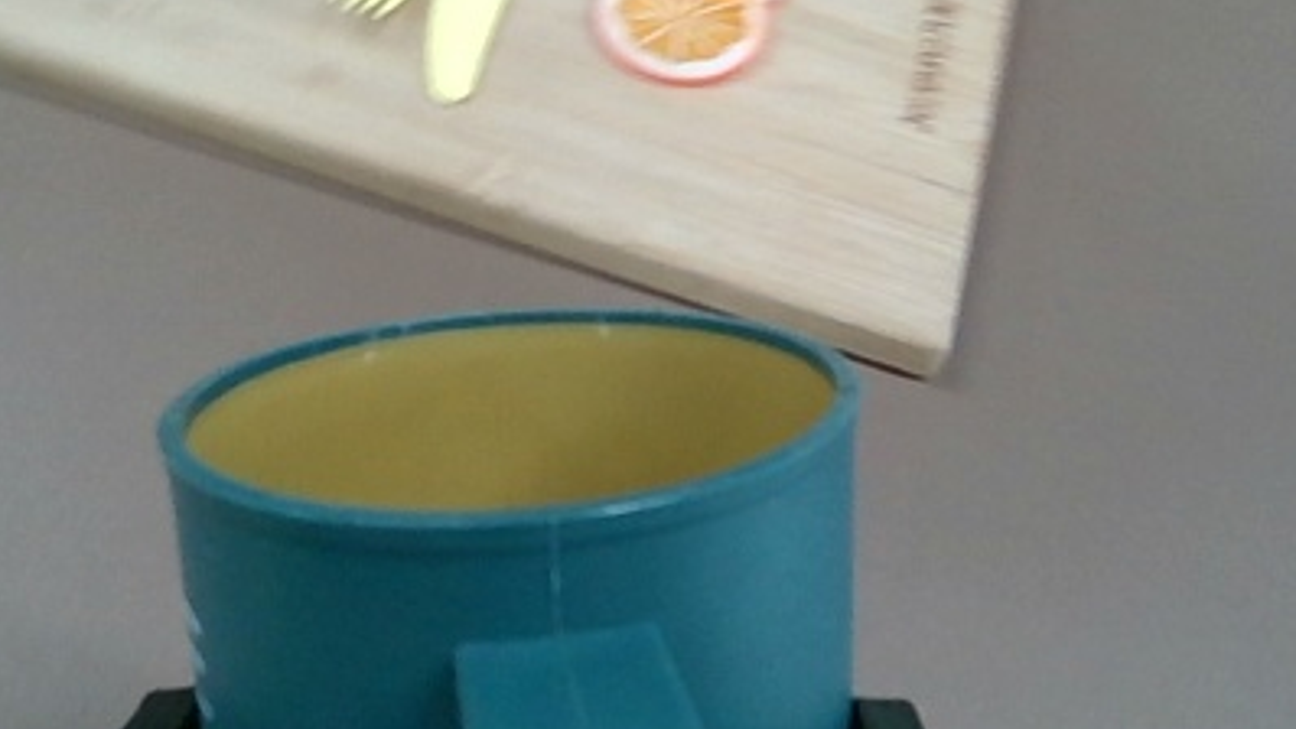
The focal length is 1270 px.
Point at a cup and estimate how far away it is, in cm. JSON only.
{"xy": [519, 626], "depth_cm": 10.6}
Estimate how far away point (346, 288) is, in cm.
37.2
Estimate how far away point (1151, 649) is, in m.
0.339
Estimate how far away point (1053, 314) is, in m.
0.402
